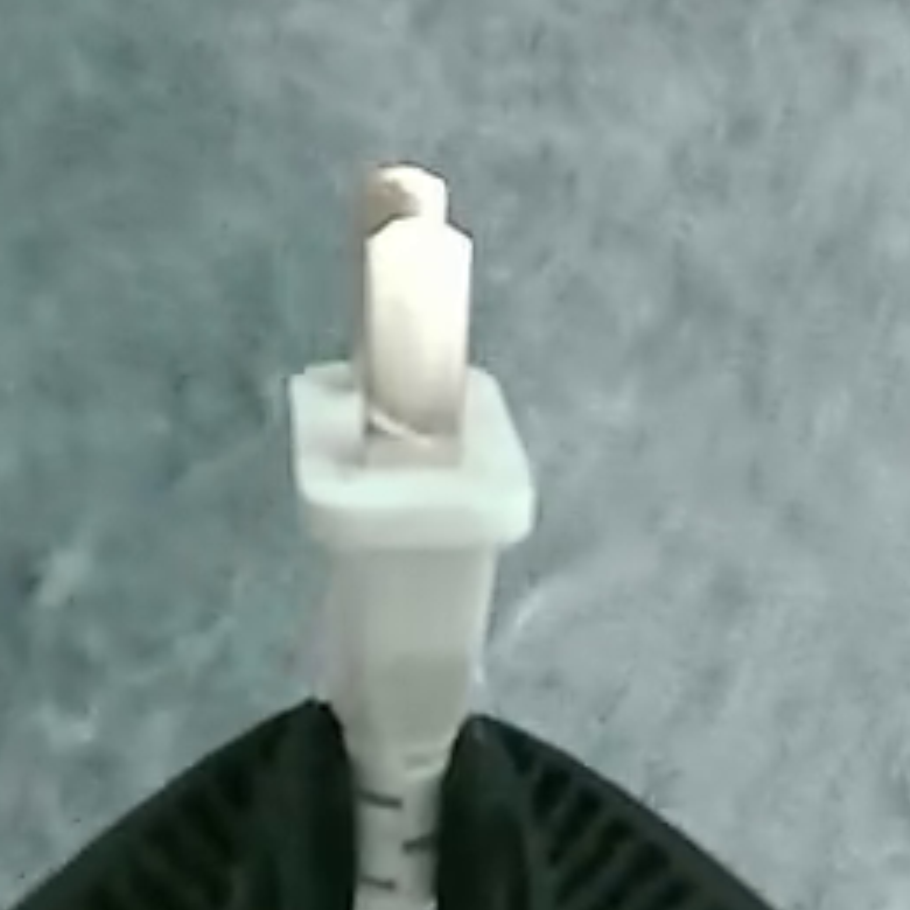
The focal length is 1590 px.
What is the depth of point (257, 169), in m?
0.210
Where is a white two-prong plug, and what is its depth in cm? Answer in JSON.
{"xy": [411, 453], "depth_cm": 11.1}
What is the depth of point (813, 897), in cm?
20.1
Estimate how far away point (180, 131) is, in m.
0.209
